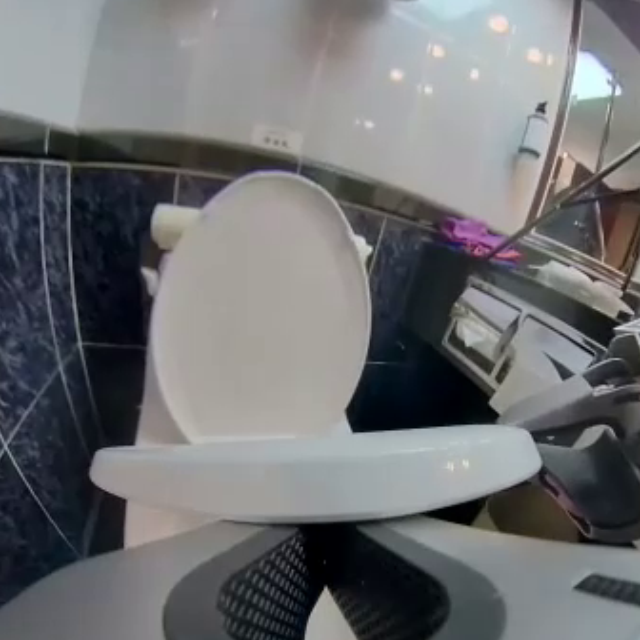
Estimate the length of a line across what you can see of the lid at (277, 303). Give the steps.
True size ≈ 33.8 cm
Endpoints: (155, 309), (368, 300)
Apparent size = sqrt((368 - 155)^2 + (309 - 300)^2) = 213 px
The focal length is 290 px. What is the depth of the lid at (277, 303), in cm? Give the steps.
Depth = focal length * true size / apparent size = 290 * 33.8 / 213 = 46.0 cm
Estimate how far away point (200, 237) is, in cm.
37.7
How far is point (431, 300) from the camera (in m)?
0.671
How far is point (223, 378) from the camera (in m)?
0.454
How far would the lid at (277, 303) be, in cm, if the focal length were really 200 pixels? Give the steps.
Depth = focal length * true size / apparent size = 200 * 33.8 / 213 = 31.7 cm
